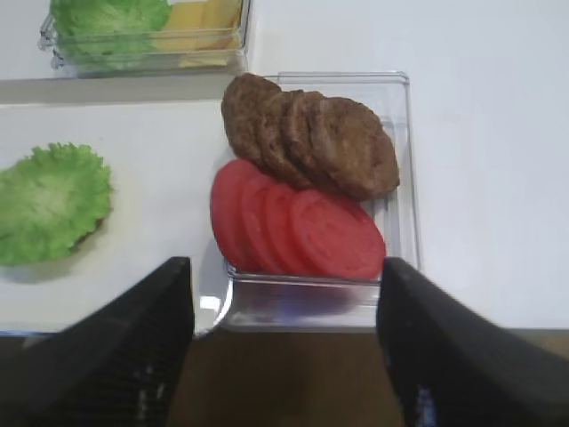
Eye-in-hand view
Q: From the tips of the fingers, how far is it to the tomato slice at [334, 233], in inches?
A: 7.9
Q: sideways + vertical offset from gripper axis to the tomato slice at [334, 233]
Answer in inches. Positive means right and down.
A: 1.4, 2.8
